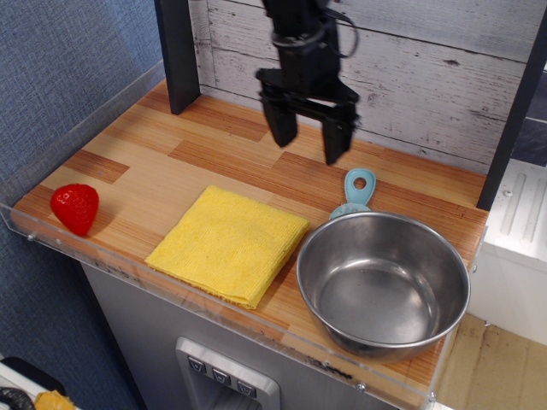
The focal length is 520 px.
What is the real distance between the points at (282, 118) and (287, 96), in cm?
2.3
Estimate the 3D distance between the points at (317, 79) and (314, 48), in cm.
2.6
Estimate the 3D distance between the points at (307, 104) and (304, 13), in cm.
8.3
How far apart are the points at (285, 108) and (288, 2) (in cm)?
10.2
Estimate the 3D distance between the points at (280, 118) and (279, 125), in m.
0.007
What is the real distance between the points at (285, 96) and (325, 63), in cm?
5.1
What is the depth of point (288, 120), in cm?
46.8
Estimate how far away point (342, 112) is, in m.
0.405
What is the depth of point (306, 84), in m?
0.403
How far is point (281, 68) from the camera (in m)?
0.409
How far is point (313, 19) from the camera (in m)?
0.378
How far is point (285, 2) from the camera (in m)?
0.364
